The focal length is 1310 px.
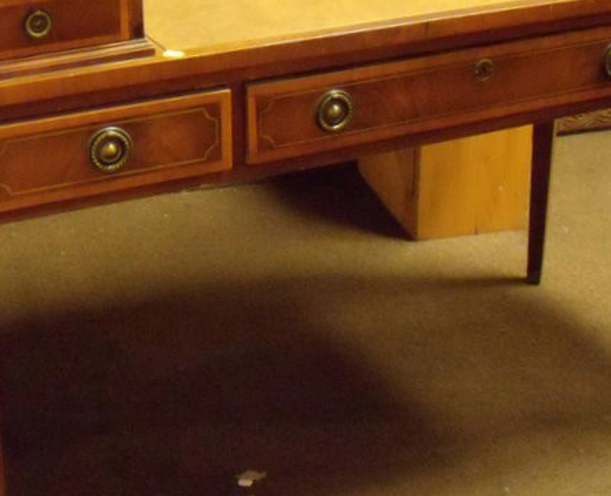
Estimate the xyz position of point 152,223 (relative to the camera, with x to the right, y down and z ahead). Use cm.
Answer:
(-35, -6, 305)

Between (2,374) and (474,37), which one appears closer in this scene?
(474,37)

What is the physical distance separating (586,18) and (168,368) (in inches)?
42.9

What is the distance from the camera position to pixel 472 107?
1.76 m

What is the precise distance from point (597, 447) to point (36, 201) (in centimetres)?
113

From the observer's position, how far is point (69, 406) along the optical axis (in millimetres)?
2369

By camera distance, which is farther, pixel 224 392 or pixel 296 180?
pixel 296 180

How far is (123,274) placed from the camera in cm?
282

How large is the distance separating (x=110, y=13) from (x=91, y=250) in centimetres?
146

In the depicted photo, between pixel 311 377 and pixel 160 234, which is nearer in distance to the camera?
pixel 311 377

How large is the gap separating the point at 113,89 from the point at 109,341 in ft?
3.66

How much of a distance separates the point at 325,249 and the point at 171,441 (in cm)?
77

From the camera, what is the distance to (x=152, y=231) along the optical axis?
9.88 ft

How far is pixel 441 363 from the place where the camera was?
2477 mm

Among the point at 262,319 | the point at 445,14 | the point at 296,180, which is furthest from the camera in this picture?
the point at 296,180

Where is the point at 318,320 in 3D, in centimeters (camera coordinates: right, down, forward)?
(3, 14, 262)

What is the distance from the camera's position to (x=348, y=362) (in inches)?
97.8

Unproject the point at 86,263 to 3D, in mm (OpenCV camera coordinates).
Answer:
(-475, 32, 2870)

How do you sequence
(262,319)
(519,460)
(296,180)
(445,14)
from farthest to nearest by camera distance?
(296,180) → (262,319) → (519,460) → (445,14)

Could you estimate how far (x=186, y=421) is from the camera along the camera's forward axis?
232 cm

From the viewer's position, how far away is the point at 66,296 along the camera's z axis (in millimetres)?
2739

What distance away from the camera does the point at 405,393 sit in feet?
7.82

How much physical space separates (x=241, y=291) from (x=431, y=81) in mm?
1115
